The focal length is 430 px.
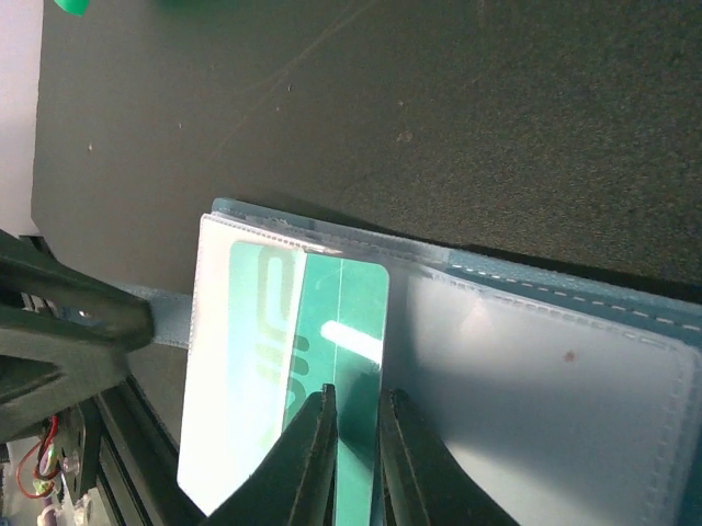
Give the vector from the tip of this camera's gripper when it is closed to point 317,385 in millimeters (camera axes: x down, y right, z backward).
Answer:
(-5, -10, -6)

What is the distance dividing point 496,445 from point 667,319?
3.6 centimetres

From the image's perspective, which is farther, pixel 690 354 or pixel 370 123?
pixel 370 123

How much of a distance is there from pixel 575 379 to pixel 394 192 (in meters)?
0.056

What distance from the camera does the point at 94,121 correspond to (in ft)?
0.989

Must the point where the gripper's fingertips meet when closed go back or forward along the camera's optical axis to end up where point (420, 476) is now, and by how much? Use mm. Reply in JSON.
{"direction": "back", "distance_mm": 34}

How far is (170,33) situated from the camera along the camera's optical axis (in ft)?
0.668

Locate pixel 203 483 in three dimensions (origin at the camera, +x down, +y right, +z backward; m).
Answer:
(0.070, -0.046, -0.136)

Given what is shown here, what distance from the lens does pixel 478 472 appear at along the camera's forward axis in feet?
0.269

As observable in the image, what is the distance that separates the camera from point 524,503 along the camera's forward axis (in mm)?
76

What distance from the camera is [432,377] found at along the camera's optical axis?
88 mm

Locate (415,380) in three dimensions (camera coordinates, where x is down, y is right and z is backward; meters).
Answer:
(0.025, 0.015, -0.091)

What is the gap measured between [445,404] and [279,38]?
0.399 ft

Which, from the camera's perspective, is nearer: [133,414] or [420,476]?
[420,476]

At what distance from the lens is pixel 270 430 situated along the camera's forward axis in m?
0.113

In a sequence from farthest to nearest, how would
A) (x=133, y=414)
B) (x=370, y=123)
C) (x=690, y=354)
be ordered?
(x=133, y=414) > (x=370, y=123) > (x=690, y=354)

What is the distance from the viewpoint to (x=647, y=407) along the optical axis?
0.208ft

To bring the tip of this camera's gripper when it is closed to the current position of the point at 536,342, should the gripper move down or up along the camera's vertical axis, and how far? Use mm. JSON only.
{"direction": "up", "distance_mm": 20}

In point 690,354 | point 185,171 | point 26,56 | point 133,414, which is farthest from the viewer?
point 26,56

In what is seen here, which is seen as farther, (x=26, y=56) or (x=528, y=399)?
(x=26, y=56)

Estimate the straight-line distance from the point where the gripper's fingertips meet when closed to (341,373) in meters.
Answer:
0.010

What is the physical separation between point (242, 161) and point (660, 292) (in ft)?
0.426

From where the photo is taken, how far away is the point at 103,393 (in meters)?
0.271

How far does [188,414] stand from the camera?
14.1cm

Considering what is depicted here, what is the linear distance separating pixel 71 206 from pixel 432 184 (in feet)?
1.173

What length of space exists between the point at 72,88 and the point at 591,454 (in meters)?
0.427

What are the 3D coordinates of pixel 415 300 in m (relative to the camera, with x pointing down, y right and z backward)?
(0.008, 0.015, -0.091)
